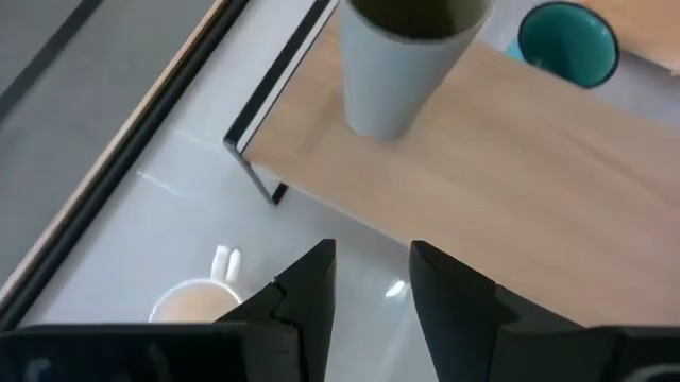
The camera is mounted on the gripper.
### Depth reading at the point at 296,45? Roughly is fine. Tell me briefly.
About 26 cm from the camera.

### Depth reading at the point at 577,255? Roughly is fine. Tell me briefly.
About 27 cm from the camera.

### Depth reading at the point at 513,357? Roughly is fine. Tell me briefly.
About 5 cm from the camera.

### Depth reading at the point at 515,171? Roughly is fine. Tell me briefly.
About 28 cm from the camera.

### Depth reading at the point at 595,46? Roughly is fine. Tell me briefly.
About 40 cm from the camera.

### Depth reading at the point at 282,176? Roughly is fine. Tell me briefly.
About 27 cm from the camera.

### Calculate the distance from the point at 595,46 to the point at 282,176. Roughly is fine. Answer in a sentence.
That's roughly 40 cm.

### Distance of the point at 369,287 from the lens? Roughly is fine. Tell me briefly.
Approximately 40 cm.

